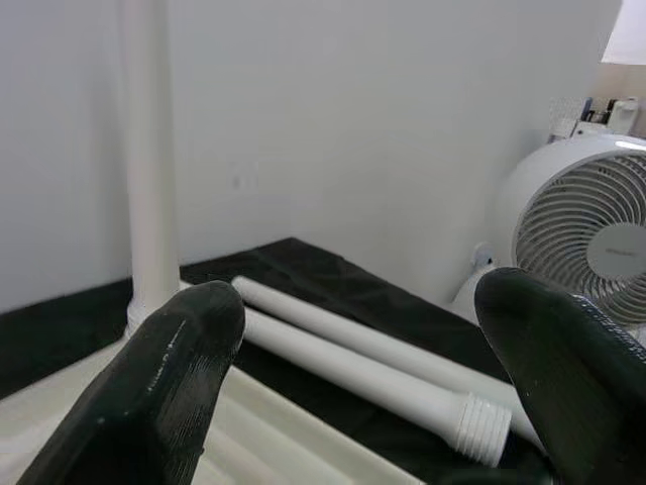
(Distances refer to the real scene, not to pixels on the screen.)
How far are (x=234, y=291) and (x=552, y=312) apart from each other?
6.8 cm

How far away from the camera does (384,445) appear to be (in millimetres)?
338

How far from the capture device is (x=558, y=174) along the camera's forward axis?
48.1 centimetres

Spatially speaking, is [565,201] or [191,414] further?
[565,201]

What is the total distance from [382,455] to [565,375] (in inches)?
11.74

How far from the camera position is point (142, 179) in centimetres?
27.7

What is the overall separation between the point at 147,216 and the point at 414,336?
0.316 metres

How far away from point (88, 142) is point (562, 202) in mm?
532

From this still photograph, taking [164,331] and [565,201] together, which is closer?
[164,331]

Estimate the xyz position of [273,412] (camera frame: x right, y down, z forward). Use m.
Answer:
(-0.042, 0.129, 0.316)

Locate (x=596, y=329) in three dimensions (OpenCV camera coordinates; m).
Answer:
(0.044, 0.014, 0.068)

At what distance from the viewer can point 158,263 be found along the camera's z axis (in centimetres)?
30.7

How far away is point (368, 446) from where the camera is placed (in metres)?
0.336

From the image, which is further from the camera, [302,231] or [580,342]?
[302,231]

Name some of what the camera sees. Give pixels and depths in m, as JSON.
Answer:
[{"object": "white fan", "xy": [580, 227], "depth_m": 0.504}]

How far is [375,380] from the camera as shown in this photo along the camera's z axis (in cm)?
35.9

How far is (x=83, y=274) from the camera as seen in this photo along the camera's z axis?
45.6 cm

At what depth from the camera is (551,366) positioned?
7.5cm
